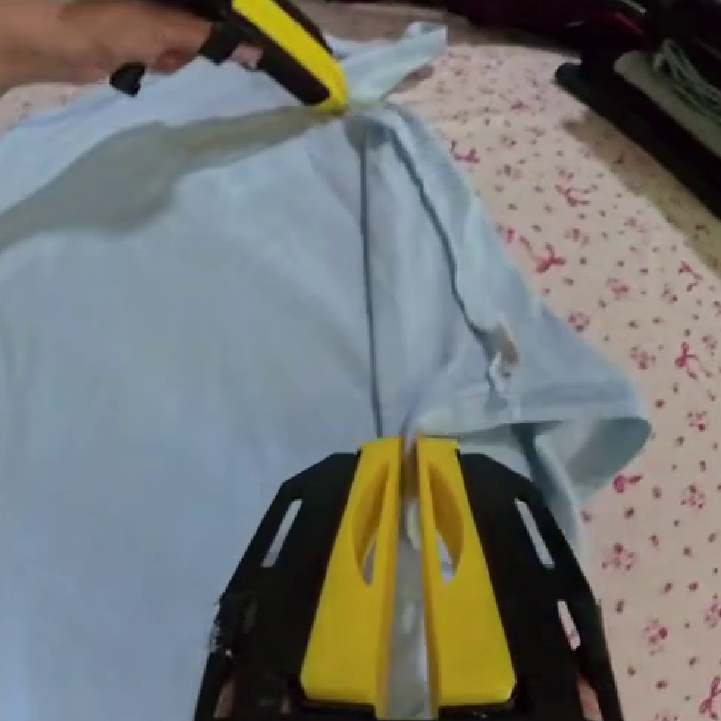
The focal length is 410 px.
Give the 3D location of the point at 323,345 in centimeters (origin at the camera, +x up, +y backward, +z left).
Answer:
(0.8, -21.8, 1.9)

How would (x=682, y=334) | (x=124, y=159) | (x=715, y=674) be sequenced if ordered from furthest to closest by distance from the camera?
(x=124, y=159) > (x=682, y=334) > (x=715, y=674)

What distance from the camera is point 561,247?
0.893 ft

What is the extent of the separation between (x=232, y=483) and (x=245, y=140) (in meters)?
0.268

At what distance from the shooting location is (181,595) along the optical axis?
0.157 m

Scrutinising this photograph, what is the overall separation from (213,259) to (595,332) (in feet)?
0.792

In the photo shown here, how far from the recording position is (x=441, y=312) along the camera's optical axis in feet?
0.755

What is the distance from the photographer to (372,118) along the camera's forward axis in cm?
31.9

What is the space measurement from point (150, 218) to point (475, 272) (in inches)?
8.61

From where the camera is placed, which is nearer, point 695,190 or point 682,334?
point 682,334

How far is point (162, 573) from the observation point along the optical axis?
0.529 feet

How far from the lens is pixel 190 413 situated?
19.8 cm

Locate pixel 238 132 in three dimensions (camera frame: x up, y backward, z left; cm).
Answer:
(19.0, -31.6, 10.2)

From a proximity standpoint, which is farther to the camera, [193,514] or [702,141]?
[702,141]

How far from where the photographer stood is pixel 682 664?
13.9 cm

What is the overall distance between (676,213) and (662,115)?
0.131 meters

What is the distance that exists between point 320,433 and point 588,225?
0.260 meters

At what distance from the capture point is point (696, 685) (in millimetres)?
131

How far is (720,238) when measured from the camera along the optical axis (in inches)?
12.31

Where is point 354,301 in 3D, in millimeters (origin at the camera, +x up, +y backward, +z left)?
(33, -232, 4)

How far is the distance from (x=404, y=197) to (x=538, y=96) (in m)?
0.280

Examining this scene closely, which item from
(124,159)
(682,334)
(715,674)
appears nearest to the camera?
(715,674)

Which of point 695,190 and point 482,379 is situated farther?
point 695,190
